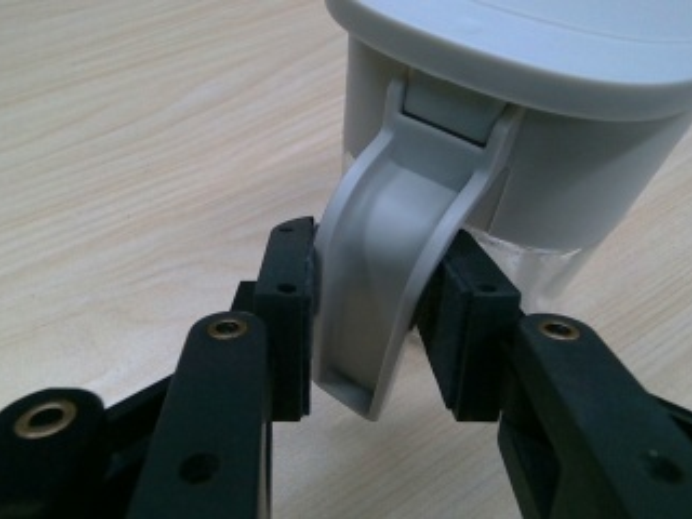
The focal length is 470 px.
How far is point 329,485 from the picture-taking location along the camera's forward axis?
13.9 cm

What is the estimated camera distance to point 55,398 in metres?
0.061

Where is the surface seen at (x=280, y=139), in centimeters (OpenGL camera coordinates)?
(-3.2, 5.8, -22.6)

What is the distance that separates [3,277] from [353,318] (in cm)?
15.5

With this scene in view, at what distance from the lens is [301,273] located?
3.38 inches

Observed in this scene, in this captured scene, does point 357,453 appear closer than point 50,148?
Yes

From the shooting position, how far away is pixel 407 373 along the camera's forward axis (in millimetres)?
160

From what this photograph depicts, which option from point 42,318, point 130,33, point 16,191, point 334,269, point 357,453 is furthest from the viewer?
point 130,33

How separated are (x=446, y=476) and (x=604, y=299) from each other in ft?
0.300

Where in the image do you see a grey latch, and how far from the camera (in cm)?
(386,217), 9.3 cm

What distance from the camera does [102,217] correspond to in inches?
7.73

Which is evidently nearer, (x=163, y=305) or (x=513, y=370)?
(x=513, y=370)

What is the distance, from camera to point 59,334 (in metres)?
0.165

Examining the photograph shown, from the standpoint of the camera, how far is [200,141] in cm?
22.5

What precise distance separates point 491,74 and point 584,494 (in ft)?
0.196

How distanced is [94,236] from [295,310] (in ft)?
0.483

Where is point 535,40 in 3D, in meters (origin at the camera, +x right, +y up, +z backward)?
(0.030, 0.034, -0.074)

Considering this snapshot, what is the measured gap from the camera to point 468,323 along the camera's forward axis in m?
0.082
